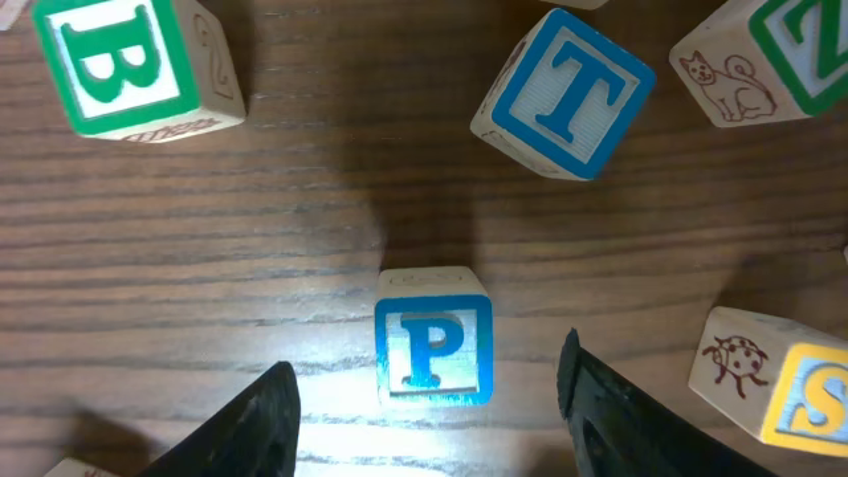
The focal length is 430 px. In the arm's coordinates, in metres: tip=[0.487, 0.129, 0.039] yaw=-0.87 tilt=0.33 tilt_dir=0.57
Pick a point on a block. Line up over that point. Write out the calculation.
Block: pixel (770, 369)
Spot straight below the gripper: (416, 368)
Gap right in the image ≈ 0.097 m
Gap up in the image ≈ -0.003 m
Image right, in the arm's axes = (cos(yaw), sin(yaw)) = (cos(-0.87), sin(-0.87)) = (0.645, -0.764)
Image up, in the arm's axes = (-sin(yaw), cos(yaw)) = (0.764, 0.645)
Move = gap right × image right + gap up × image up = 0.097 × (0.645, -0.764) + (-0.003) × (0.764, 0.645) = (0.060, -0.076) m
Target = tip + move = (0.487, 0.129) + (0.060, -0.076) = (0.547, 0.053) m
Length of the move = √(0.060² + (-0.076)²) = 0.097 m
Lined up already (within 0.02 m)? 0.097 ≥ 0.02, so no
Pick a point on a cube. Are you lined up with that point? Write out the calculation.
Cube: pixel (433, 304)
Spot straight below the gripper: (416, 368)
Gap right in the image ≈ 0.004 m
Gap up in the image ≈ 0.017 m
Image right, in the arm's axes = (cos(yaw), sin(yaw)) = (cos(-0.87), sin(-0.87)) = (0.645, -0.764)
Image up, in the arm's axes = (-sin(yaw), cos(yaw)) = (0.764, 0.645)
Move = gap right × image right + gap up × image up = 0.004 × (0.645, -0.764) + 0.017 × (0.764, 0.645) = (0.016, 0.008) m
Target = tip + move = (0.487, 0.129) + (0.016, 0.008) = (0.503, 0.137) m
Length of the move = √(0.016² + 0.008²) = 0.018 m
Lined up (within 0.02 m)? 0.018 < 0.02, so yes
